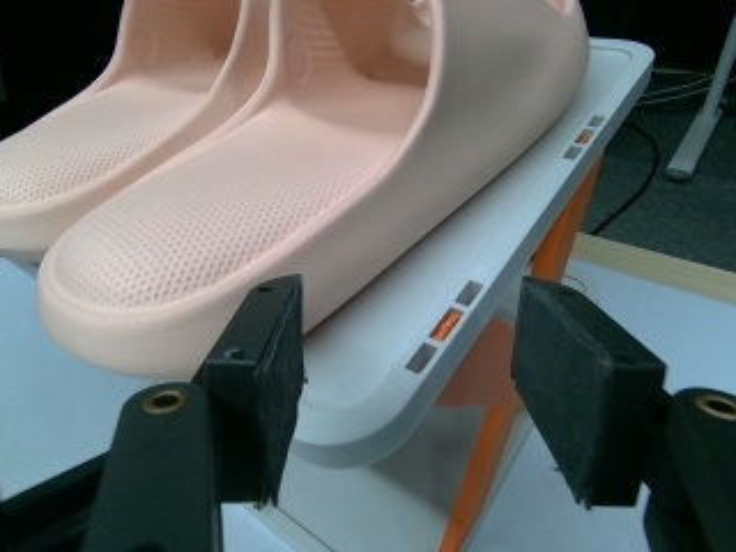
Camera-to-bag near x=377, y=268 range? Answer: I don't see any bag in this image.
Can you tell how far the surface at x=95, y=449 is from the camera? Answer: 13.2 inches
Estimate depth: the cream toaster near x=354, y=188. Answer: This photo doesn't show any cream toaster.
